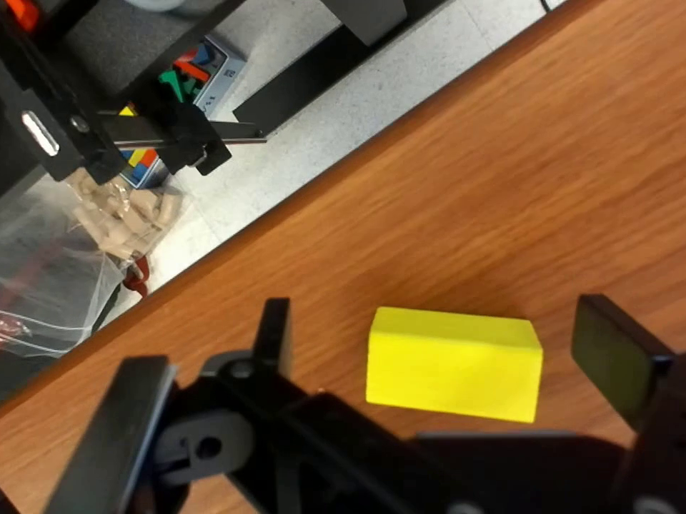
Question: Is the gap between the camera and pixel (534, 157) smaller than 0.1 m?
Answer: no

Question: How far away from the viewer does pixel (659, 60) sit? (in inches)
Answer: approx. 7.3 in

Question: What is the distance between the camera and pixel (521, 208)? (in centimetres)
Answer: approx. 20.5 cm

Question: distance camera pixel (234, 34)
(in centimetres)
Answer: approx. 100.9 cm

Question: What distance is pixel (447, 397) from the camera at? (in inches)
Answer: approx. 7.9 in

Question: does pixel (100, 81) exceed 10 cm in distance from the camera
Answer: yes

